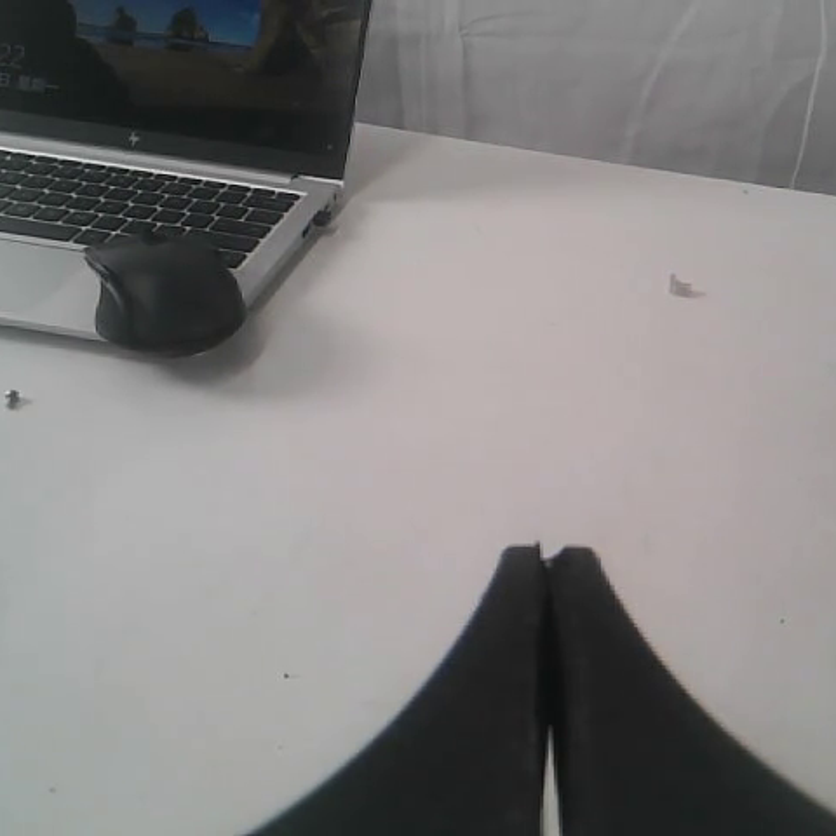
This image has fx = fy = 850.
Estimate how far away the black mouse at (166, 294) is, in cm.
41.4
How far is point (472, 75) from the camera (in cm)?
74.0
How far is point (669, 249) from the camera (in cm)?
58.8
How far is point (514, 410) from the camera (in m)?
0.422
